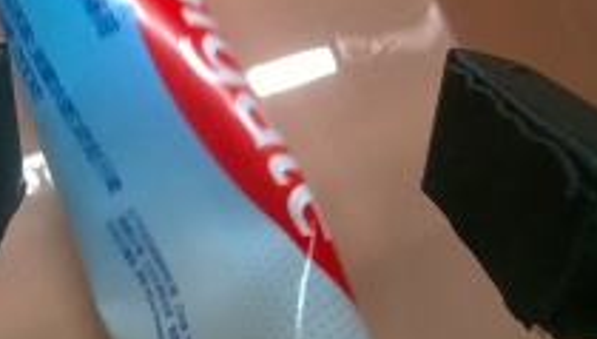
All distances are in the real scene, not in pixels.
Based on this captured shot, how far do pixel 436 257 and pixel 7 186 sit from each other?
0.320 feet

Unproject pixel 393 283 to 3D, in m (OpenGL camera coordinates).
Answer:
(0.021, -0.026, -0.148)

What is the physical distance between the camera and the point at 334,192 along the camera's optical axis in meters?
0.148

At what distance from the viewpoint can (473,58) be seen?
10.8 centimetres

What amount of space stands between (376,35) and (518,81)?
0.197 feet

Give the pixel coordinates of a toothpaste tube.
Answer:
[180,189]

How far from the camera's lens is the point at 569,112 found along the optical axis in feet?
0.300

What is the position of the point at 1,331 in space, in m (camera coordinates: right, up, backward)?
(-0.066, -0.036, -0.129)

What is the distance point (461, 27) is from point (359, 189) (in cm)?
4.8

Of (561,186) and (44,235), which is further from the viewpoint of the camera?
(44,235)

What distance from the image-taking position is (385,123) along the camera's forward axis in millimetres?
153

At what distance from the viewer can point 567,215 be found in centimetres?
8.4

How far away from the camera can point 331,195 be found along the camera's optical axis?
0.484 ft

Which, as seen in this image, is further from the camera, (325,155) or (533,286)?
(325,155)

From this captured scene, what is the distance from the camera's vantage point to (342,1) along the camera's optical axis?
0.155 metres

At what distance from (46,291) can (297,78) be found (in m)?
0.076

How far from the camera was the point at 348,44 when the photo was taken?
15.4cm
